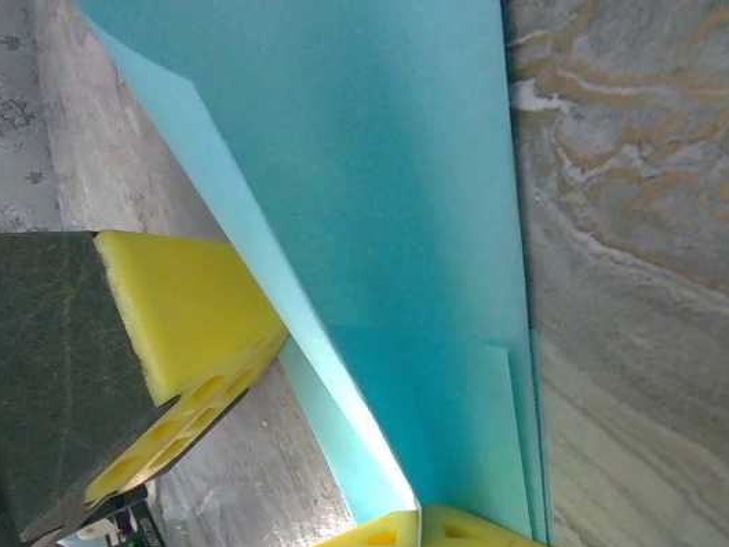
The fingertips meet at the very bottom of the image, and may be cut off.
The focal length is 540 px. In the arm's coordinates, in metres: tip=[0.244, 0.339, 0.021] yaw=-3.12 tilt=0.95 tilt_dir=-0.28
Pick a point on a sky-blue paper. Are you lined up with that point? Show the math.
Sky-blue paper: pixel (336, 130)
Spot straight below the gripper: (445, 523)
Gap right in the image ≈ -0.010 m
Gap up in the image ≈ 0.067 m
Image right, in the arm's axes = (cos(yaw), sin(yaw)) = (cos(-3.12), sin(-3.12)) = (-1.000, -0.022)
Image up, in the arm's axes = (-sin(yaw), cos(yaw)) = (0.022, -1.000)
Move = gap right × image right + gap up × image up = -0.010 × (-1.000, -0.022) + 0.067 × (0.022, -1.000) = (0.011, -0.067) m
Target = tip + move = (0.244, 0.339) + (0.011, -0.067) = (0.255, 0.272) m
Distance to move = √(0.011² + (-0.067)²) = 0.068 m
Lined up (within 0.02 m)? 0.068 ≥ 0.02, so no
